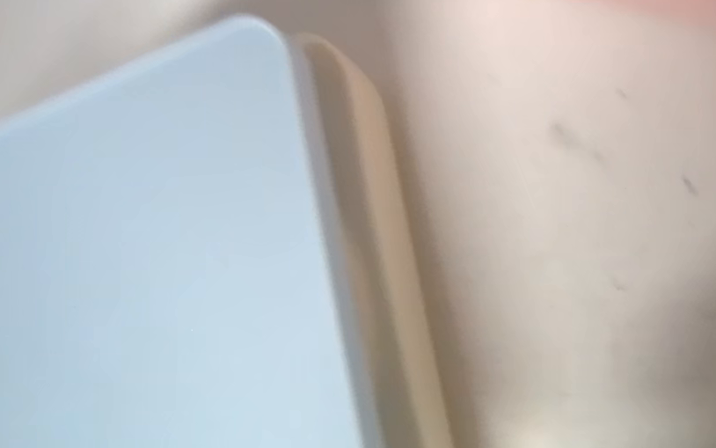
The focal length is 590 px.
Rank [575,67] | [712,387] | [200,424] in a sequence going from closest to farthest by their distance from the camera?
[712,387]
[575,67]
[200,424]

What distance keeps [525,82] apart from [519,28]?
1.1 centimetres

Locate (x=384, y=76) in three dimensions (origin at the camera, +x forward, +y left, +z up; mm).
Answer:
(169, -9, 37)

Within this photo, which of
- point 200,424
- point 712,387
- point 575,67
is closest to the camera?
point 712,387

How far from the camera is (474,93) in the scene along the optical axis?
0.476 ft

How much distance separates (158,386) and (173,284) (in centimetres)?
2.3

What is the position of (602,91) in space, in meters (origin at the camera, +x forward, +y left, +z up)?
(0.118, -0.051, 0.026)

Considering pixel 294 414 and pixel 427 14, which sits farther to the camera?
pixel 427 14

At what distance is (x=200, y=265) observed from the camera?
148mm

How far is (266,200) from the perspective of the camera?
138 millimetres

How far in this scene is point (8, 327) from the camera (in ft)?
0.58

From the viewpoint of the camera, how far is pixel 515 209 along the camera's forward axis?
0.446 ft

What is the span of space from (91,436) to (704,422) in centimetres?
14.3

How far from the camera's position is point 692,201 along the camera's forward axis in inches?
4.02

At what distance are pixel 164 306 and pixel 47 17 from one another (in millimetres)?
289

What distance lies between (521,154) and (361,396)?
62mm

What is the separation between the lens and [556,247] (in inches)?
4.99

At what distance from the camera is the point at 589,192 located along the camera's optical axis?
120 millimetres

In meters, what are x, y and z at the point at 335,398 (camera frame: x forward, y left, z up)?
(0.127, 0.004, -0.034)

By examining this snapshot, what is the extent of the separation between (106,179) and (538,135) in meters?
0.10

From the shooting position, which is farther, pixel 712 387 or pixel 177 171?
pixel 177 171

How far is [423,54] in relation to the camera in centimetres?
15.8
